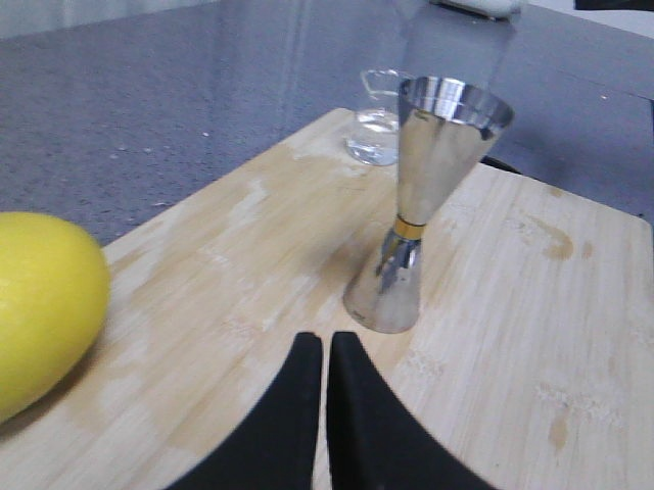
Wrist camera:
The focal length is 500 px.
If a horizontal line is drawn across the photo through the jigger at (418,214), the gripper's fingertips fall below it.
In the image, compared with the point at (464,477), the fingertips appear higher.
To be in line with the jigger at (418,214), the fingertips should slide 0.042 m to the right.
